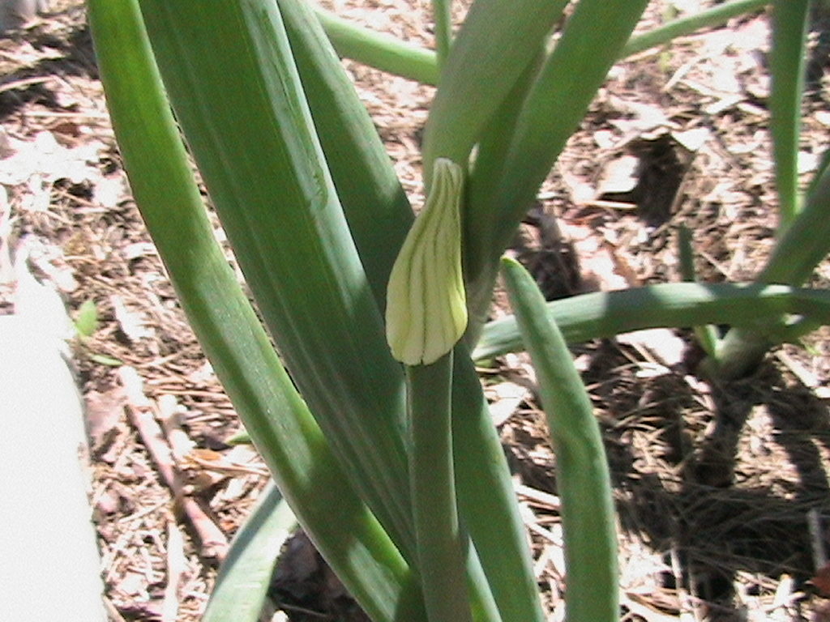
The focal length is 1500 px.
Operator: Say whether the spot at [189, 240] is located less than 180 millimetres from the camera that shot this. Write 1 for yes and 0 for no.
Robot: 0
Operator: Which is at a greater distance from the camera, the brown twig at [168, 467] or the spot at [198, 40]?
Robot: the brown twig at [168, 467]
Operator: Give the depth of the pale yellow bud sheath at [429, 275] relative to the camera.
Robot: 334 millimetres
